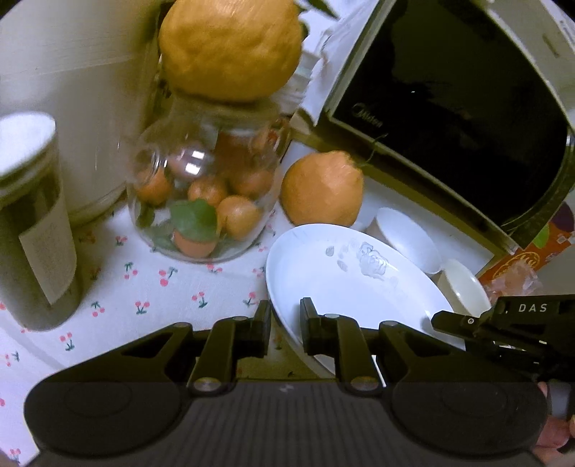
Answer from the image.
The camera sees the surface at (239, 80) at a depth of 125 mm.
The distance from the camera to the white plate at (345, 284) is 214 mm.
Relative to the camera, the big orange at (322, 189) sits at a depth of 262 mm.
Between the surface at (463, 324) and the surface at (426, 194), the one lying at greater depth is the surface at (426, 194).
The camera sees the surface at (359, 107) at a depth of 251 mm.
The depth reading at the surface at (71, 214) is 152 mm.
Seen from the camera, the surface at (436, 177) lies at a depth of 293 mm.
